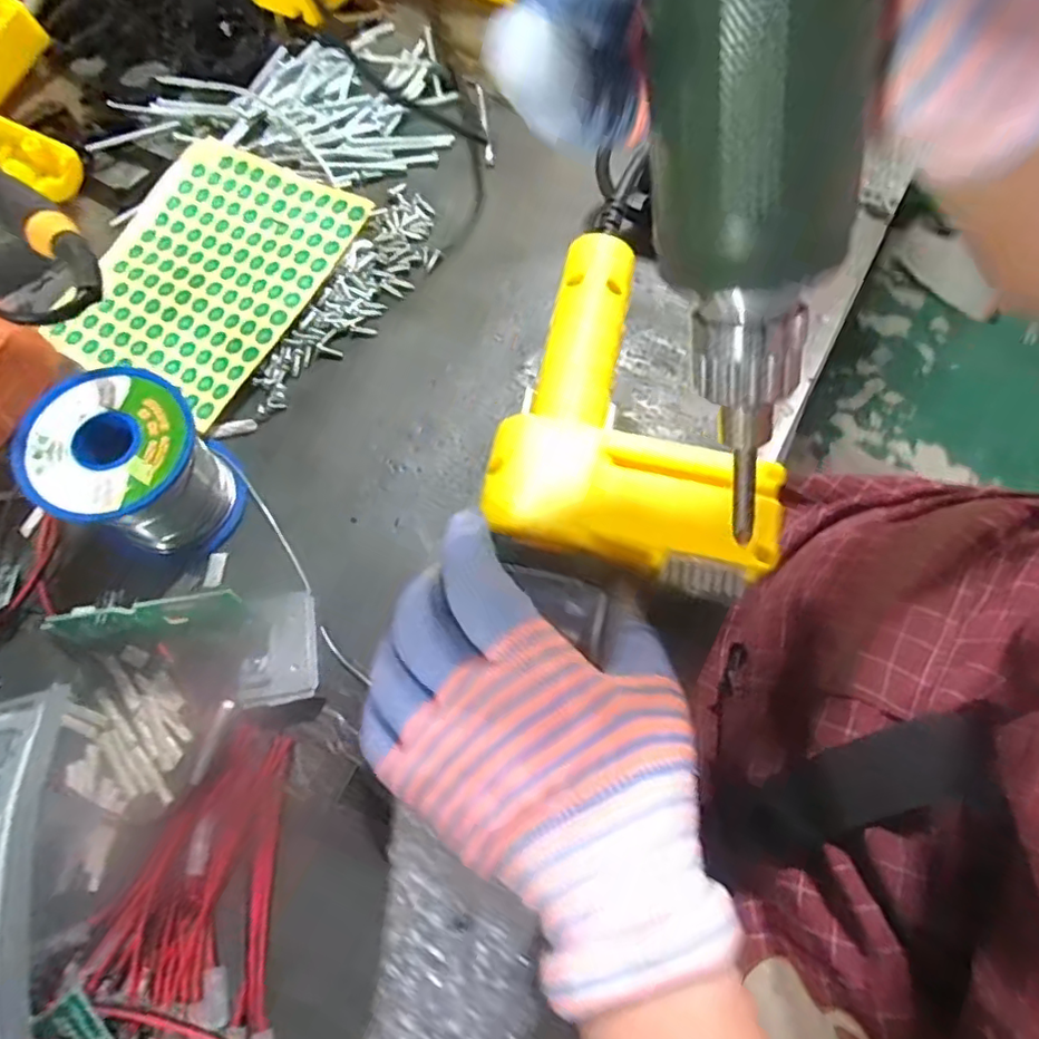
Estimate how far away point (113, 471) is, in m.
0.25
